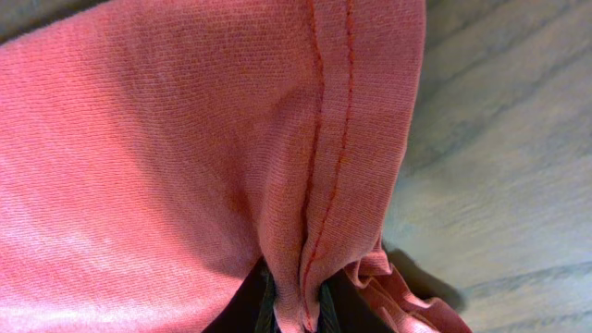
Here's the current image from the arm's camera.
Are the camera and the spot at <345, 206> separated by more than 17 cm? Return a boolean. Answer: false
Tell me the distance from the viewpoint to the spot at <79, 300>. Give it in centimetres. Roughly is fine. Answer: 10 cm from the camera.
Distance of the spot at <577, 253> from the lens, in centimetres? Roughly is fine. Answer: About 10 cm from the camera.
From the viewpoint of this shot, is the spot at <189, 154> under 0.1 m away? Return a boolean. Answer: true
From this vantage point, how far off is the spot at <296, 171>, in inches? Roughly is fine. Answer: It's 3 in away.
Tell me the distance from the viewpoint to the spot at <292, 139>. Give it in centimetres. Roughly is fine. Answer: It's about 8 cm away.
